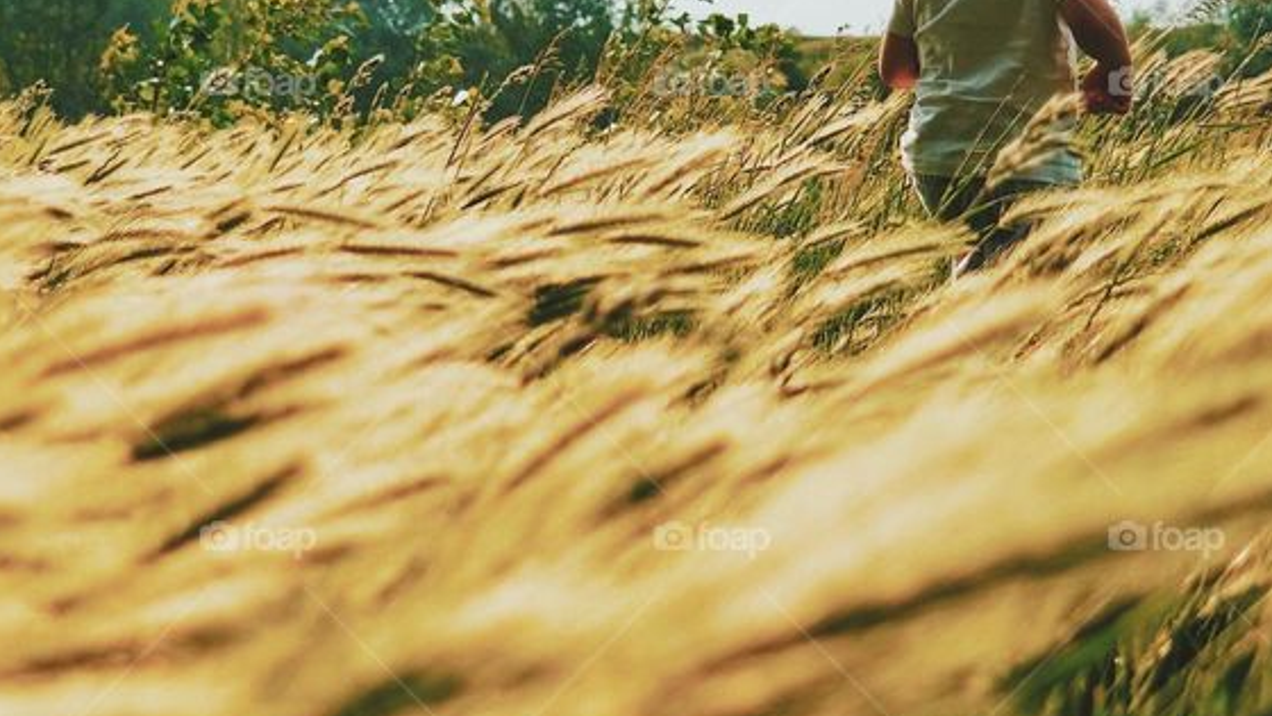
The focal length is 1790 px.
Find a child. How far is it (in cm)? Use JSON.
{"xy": [998, 7], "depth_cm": 262.5}
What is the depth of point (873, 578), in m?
0.865
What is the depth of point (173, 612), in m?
0.864
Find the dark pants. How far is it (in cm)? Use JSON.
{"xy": [980, 212], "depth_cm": 220.4}
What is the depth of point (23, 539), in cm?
87.8
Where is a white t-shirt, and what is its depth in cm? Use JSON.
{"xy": [991, 37], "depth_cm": 262.9}
